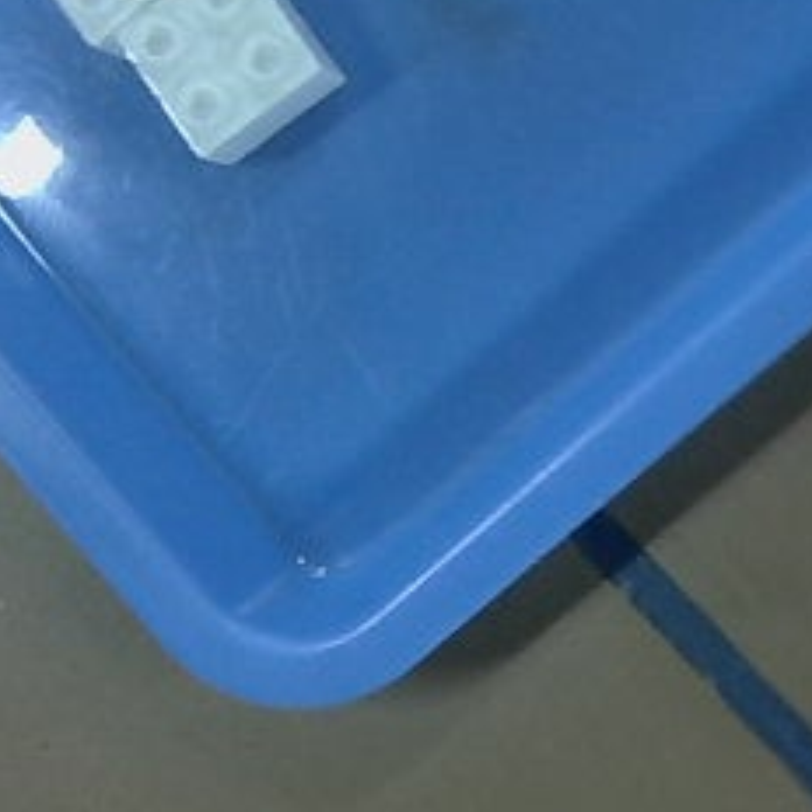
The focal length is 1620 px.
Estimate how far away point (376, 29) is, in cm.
34.8
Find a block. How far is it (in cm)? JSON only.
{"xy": [225, 47], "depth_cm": 33.2}
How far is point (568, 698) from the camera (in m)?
0.35
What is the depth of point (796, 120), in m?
0.34
